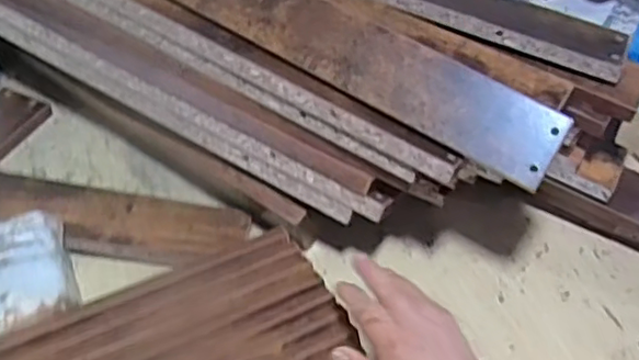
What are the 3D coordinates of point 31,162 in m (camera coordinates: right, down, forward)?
(-0.286, -0.018, 0.704)

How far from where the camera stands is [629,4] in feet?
3.199

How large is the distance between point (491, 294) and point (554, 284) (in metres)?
0.061

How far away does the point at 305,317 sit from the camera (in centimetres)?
53.0

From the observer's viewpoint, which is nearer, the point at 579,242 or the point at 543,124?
the point at 543,124

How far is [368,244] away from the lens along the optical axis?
2.135 feet

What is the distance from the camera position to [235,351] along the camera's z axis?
51.1cm

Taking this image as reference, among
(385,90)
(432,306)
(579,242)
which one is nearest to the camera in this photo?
(432,306)

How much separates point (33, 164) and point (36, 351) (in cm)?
25.5

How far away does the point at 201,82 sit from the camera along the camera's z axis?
0.604 m

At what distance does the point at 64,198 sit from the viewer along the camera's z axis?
2.093 ft

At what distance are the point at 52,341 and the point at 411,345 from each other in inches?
10.22

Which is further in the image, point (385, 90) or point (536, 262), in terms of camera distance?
point (536, 262)

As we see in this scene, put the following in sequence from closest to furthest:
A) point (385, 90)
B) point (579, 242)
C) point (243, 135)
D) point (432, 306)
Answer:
point (432, 306), point (385, 90), point (243, 135), point (579, 242)

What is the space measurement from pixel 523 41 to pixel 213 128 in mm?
281

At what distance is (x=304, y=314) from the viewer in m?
0.532

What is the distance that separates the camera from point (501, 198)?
26.74 inches

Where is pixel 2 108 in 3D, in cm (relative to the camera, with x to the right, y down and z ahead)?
(-32.7, -7.5, 72.9)

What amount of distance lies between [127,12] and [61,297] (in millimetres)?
250

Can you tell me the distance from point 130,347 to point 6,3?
14.73 inches

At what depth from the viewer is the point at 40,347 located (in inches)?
19.97

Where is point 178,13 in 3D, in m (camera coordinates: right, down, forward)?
(-0.125, -0.147, 0.611)

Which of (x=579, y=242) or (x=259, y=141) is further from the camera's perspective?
(x=579, y=242)
